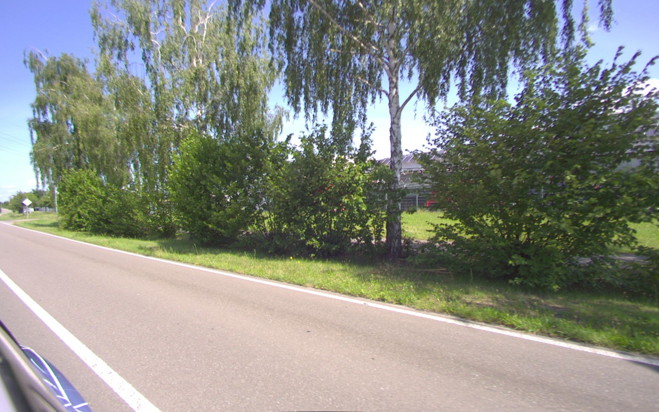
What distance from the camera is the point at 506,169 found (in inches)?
229

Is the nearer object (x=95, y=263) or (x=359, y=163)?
(x=359, y=163)

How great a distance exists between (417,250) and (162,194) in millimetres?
11929

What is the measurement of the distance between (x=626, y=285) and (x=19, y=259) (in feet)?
51.7

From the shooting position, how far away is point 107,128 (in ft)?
69.8

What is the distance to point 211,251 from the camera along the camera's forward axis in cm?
1155

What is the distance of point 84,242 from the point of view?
639 inches

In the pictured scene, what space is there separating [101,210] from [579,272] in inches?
837

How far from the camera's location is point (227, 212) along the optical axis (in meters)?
10.7

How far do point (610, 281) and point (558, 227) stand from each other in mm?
1467

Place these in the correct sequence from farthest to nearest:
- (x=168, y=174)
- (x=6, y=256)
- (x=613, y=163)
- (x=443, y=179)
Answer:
(x=168, y=174), (x=6, y=256), (x=443, y=179), (x=613, y=163)

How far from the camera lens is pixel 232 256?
33.1 feet

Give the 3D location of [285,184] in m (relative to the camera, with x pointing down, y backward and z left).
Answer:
(-0.52, -8.78, 1.00)

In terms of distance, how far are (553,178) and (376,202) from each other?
4.51 metres

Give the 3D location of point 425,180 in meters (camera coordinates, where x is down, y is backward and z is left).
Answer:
(-0.48, -6.94, -2.05)

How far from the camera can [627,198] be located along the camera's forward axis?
4.87 meters

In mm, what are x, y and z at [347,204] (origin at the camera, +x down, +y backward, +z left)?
(-12, -8622, -589)

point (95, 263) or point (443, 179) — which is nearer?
point (443, 179)

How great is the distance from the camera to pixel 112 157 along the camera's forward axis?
20.3 metres

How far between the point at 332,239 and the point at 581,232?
575cm

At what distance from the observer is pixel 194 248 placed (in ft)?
42.3

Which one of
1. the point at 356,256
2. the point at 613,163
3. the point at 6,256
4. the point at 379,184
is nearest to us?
the point at 613,163
